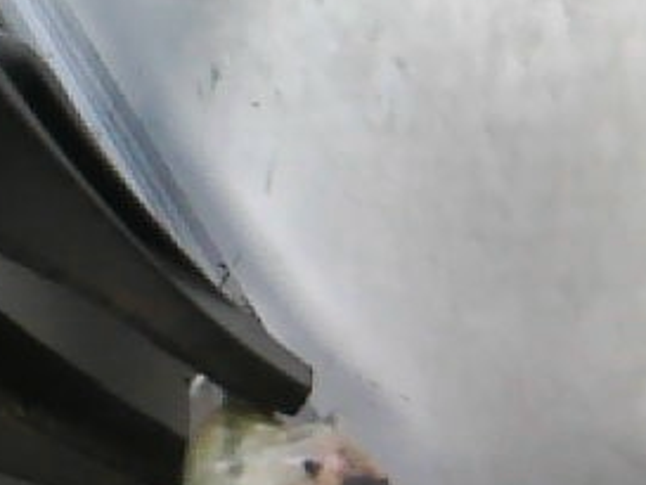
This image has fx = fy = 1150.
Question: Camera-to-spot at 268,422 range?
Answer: 147 mm.

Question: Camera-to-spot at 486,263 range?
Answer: 208 mm.

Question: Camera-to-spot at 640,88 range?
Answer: 185 mm.

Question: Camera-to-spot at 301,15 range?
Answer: 232 mm.

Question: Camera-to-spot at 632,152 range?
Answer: 187 mm.

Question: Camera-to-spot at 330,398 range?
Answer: 236 mm.

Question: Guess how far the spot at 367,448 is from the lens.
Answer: 230 mm.

